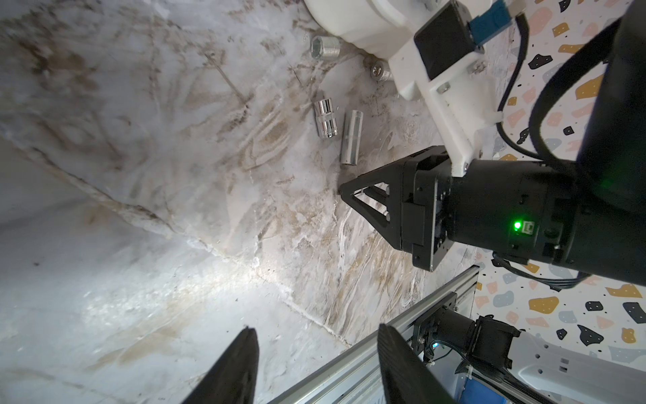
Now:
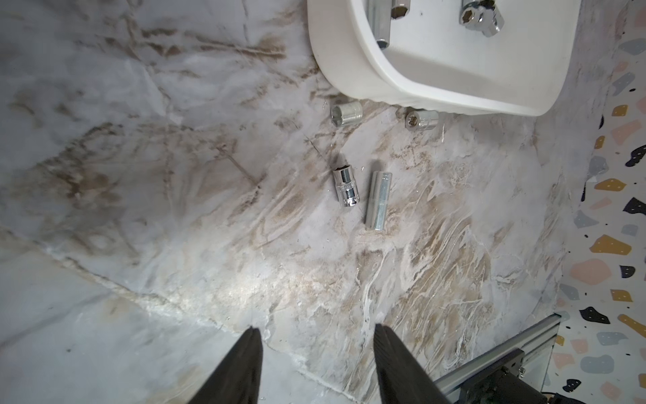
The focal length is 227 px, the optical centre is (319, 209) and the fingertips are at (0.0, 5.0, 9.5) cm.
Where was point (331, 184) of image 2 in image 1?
[312, 117]
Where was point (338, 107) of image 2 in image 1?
[320, 38]
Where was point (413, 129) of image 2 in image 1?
[376, 79]
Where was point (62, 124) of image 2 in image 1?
out of view
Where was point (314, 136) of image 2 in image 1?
[296, 66]
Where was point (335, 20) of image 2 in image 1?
out of view
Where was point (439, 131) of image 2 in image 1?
[396, 87]
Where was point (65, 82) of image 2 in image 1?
out of view
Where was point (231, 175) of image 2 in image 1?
[220, 88]
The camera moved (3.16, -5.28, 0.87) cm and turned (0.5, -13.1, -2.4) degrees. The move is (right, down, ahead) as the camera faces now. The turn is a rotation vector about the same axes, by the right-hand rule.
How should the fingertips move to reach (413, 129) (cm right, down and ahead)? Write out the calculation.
Match in image 1: (376, 79)
Lens distortion: small
With the camera's turn undone = (376, 79) rotated by (-0.5, 13.1, 2.4) degrees = (441, 74)
Shift in y = 74 - 129 = -55 px
Pixels from centre = 74 - 209 = -135 px
Depth = (focal length × move down - pixels from centre × move ahead) / shift = (227 × (-5.28) - (-135) × 0.87) / (-55) = (-1198.56 - (-117.45)) / (-55) = -1081.11 / (-55) = 19.7 cm
Right of the camera ≈ 8.1 cm
Down from the camera ≈ -6.5 cm
From the fingertips = (right, down, depth) - fingertips = (8.1, -6.5, 19.7) - (0.0, 5.0, 9.5) = (8.1, -11.5, 10.2) cm
Between the fingers? no
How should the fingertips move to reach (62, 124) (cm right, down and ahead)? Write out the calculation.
Match in image 1: out of view, so can't triangulate
Depth ≈ 10.9 cm
Right of the camera ≈ -12.4 cm
Down from the camera ≈ -3.9 cm
From the fingertips = (right, down, depth) - fingertips = (-12.4, -3.9, 10.9) - (0.0, 5.0, 9.5) = (-12.4, -8.9, 1.4) cm
Between the fingers? no
